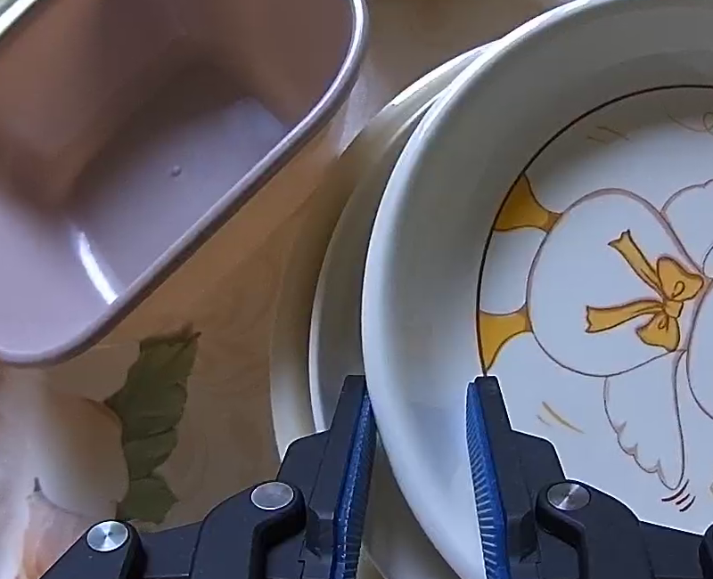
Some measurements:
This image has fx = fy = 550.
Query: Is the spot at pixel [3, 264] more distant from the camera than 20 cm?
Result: No
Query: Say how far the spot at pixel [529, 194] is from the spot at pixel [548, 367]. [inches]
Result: Roughly 1.8 in in a straight line.
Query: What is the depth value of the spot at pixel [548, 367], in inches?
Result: Approximately 4.9 in.
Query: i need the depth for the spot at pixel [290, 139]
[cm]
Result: It's about 11.6 cm away.
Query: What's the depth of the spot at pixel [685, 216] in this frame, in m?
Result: 0.127 m.
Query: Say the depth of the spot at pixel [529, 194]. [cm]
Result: I'd estimate 13.7 cm.
